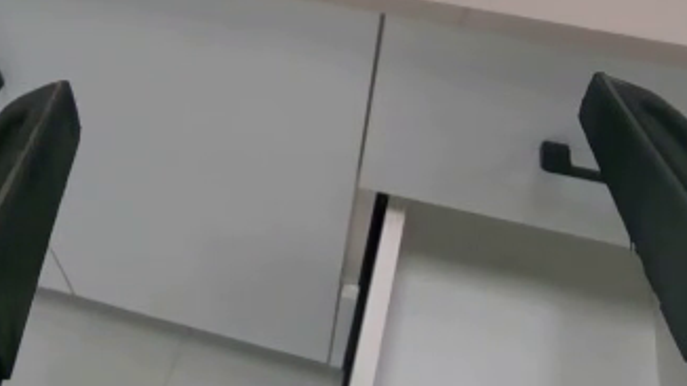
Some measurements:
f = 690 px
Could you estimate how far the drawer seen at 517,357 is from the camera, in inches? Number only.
28.7
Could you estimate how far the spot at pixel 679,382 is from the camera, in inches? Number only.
27.2
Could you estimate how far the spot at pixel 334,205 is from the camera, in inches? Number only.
23.8
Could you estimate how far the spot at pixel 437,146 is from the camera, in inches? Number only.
20.2
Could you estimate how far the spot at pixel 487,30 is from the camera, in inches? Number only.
15.7
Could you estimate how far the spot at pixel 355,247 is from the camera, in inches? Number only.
26.1
